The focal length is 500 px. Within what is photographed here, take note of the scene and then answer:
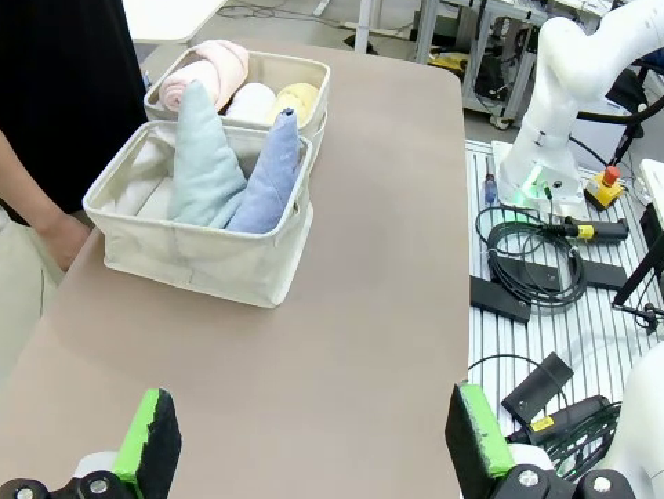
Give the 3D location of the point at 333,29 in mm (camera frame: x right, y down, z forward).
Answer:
(26, -1594, 3397)

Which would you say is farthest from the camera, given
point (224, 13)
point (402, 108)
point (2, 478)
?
point (224, 13)

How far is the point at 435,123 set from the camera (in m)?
1.023

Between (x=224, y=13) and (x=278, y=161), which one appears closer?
(x=278, y=161)

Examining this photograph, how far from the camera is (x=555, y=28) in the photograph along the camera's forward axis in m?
0.876

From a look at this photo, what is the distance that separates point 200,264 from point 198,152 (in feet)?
0.520

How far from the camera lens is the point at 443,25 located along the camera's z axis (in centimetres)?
299.9

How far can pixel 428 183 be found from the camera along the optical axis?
887 millimetres

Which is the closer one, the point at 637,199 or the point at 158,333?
the point at 158,333

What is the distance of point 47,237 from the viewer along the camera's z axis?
76.5 cm

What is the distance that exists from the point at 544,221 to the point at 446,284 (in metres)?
0.463

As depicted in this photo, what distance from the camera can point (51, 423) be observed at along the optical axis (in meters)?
0.527

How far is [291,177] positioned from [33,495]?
2.024ft

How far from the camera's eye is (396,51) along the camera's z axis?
10.569 feet

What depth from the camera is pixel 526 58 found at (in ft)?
7.717

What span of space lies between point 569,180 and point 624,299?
37.2 cm

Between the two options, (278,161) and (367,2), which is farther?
(367,2)

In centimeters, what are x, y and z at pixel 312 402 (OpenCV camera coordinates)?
(-2.3, 18.9, 59.5)

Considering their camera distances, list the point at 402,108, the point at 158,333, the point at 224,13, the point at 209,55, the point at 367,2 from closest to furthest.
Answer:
the point at 158,333, the point at 209,55, the point at 402,108, the point at 367,2, the point at 224,13

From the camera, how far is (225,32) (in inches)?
126.81

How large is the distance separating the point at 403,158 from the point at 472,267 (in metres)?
0.254

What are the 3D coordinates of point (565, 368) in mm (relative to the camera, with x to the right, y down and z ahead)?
(419, 208, 810)

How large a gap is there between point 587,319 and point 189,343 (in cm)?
75.1
